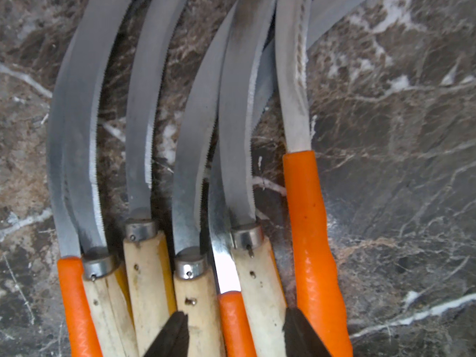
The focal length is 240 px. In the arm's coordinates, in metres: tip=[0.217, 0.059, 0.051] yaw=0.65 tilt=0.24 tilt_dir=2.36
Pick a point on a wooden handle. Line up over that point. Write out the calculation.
Wooden handle: at (260, 281)
Spot straight below the gripper: (239, 284)
Error right in the image ≈ 0.010 m
Error up in the image ≈ 0.002 m
Image right, in the arm's axes = (cos(yaw), sin(yaw)) = (cos(0.65), sin(0.65)) = (0.796, 0.605)
Image up, in the arm's axes = (-sin(yaw), cos(yaw)) = (-0.605, 0.796)
Move = error right * image right + error up * image up = 0.010 * (0.796, 0.605) + 0.002 * (-0.605, 0.796) = (0.007, 0.008) m
New position = tip + move = (0.217, 0.059) + (0.007, 0.008) = (0.224, 0.067) m
Length of the move = sqrt(0.007^2 + 0.008^2) = 0.011 m
Lined up already (within 0.02 m)? 0.011 < 0.02, so yes
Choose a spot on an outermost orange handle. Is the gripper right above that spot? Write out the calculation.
Outermost orange handle: at (320, 296)
Spot straight below the gripper: (239, 284)
Error right in the image ≈ 0.041 m
Error up in the image ≈ -0.009 m
Image right, in the arm's axes = (cos(yaw), sin(yaw)) = (cos(0.65), sin(0.65)) = (0.796, 0.605)
Image up, in the arm's axes = (-sin(yaw), cos(yaw)) = (-0.605, 0.796)
Move = error right * image right + error up * image up = 0.041 * (0.796, 0.605) + (-0.009) * (-0.605, 0.796) = (0.038, 0.018) m
New position = tip + move = (0.217, 0.059) + (0.038, 0.018) = (0.255, 0.077) m
Length of the move = sqrt(0.038^2 + 0.018^2) = 0.042 m
Lined up (within 0.02 m)? 0.042 >= 0.02, so no
